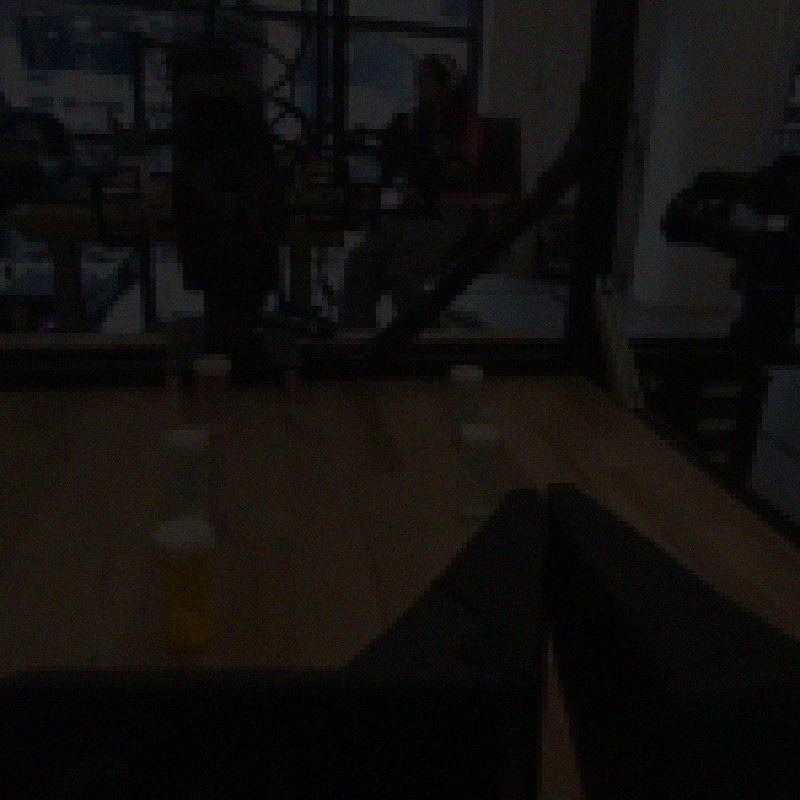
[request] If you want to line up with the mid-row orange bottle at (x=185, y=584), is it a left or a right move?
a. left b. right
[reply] a. left
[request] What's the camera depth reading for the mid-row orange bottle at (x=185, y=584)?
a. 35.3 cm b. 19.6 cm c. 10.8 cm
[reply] a. 35.3 cm
